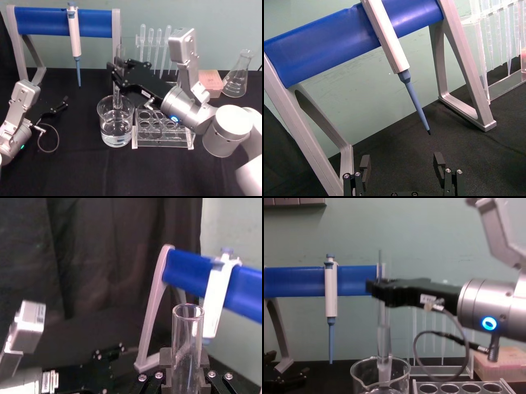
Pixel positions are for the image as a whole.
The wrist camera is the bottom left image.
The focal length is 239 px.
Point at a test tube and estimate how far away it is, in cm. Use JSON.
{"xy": [186, 345], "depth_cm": 13.1}
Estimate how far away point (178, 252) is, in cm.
46.6
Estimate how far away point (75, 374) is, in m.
0.35
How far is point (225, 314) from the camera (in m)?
0.95
